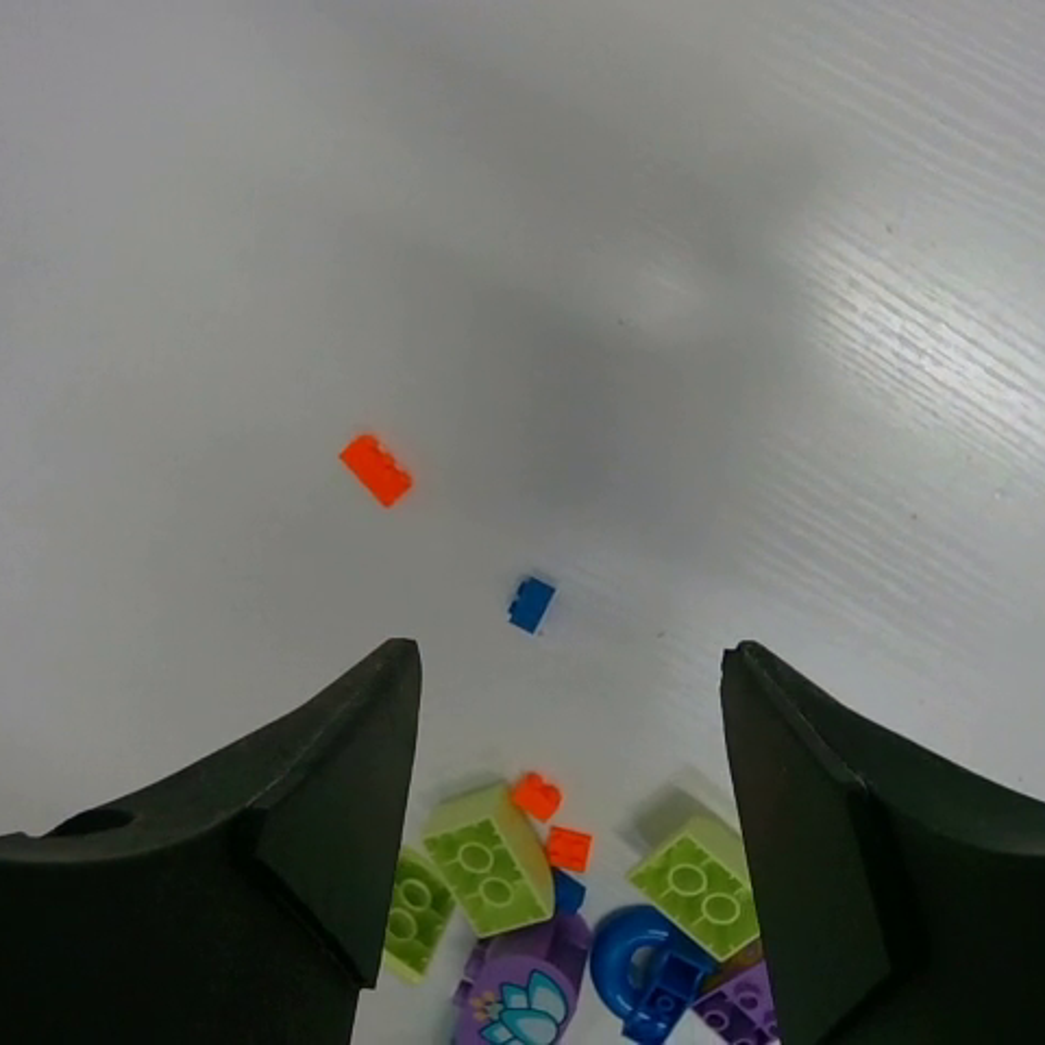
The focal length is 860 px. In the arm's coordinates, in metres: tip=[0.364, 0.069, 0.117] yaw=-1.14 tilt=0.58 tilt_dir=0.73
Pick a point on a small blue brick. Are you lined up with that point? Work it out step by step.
Small blue brick: pixel (532, 599)
Where the gripper would land: (650, 476)
Error right in the image ≈ -0.038 m
Error up in the image ≈ -0.043 m
Image right, in the arm's axes = (cos(yaw), sin(yaw)) = (cos(-1.14), sin(-1.14)) = (0.418, -0.909)
Image up, in the arm's axes = (-sin(yaw), cos(yaw)) = (0.909, 0.418)
Move = error right × image right + error up × image up = -0.038 × (0.418, -0.909) + (-0.043) × (0.909, 0.418) = (-0.055, 0.017) m
Target = tip + move = (0.364, 0.069) + (-0.055, 0.017) = (0.309, 0.086) m
Distance to move = √((-0.055)² + 0.017²) = 0.058 m
Lined up (within 0.02 m)? 0.058 ≥ 0.02, so no
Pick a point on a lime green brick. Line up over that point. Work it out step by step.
Lime green brick: pixel (484, 843)
Where the gripper would land: (650, 476)
Error right in the image ≈ -0.056 m
Error up in the image ≈ -0.133 m
Image right, in the arm's axes = (cos(yaw), sin(yaw)) = (cos(-1.14), sin(-1.14)) = (0.418, -0.909)
Image up, in the arm's axes = (-sin(yaw), cos(yaw)) = (0.909, 0.418)
Move = error right × image right + error up × image up = -0.056 × (0.418, -0.909) + (-0.133) × (0.909, 0.418) = (-0.144, -0.005) m
Target = tip + move = (0.364, 0.069) + (-0.144, -0.005) = (0.220, 0.064) m
Distance to move = √((-0.144)² + (-0.005)²) = 0.144 m
Lined up to begin with (within 0.02 m)? 0.144 ≥ 0.02, so no
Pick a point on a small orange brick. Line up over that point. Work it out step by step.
Small orange brick: pixel (571, 847)
Where the gripper would land: (650, 476)
Error right in the image ≈ -0.027 m
Error up in the image ≈ -0.145 m
Image right, in the arm's axes = (cos(yaw), sin(yaw)) = (cos(-1.14), sin(-1.14)) = (0.418, -0.909)
Image up, in the arm's axes = (-sin(yaw), cos(yaw)) = (0.909, 0.418)
Move = error right × image right + error up × image up = -0.027 × (0.418, -0.909) + (-0.145) × (0.909, 0.418) = (-0.143, -0.036) m
Target = tip + move = (0.364, 0.069) + (-0.143, -0.036) = (0.221, 0.033) m
Distance to move = √((-0.143)² + (-0.036)²) = 0.147 m
Lined up to begin with (within 0.02 m)? 0.147 ≥ 0.02, so no
